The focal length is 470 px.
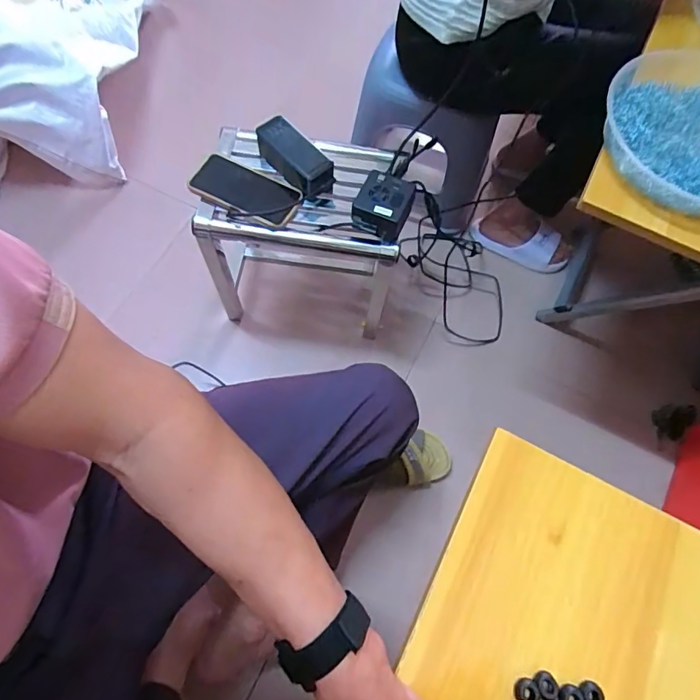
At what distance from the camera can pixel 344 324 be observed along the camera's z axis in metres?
1.013

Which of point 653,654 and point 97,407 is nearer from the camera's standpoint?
point 97,407

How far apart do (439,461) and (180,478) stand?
0.656 metres

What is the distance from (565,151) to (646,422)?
0.559 m

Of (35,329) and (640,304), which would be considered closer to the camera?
(35,329)

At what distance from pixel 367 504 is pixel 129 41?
3.798 ft

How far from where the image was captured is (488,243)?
1080 mm

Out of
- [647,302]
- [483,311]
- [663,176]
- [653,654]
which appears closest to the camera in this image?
[653,654]

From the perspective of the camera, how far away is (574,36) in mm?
750

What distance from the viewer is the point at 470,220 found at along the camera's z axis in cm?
106.2

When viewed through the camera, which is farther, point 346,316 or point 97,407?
point 346,316

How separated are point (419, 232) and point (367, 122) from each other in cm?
25.5

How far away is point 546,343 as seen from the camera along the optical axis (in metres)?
0.996

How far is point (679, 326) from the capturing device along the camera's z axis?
0.904m

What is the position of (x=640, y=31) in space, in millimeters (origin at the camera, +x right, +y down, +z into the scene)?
(454, -496, 742)

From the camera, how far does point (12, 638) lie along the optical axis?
32.8cm

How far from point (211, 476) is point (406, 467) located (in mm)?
584

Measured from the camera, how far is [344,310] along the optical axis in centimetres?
102.7

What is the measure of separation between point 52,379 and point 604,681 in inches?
17.10

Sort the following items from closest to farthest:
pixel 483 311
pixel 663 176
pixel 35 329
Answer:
pixel 35 329 → pixel 663 176 → pixel 483 311

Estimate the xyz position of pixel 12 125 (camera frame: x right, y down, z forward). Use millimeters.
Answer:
(-656, -438, 926)

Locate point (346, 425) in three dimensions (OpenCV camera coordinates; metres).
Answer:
(-0.004, 0.090, 0.568)

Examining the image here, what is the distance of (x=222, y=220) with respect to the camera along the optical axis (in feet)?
2.369
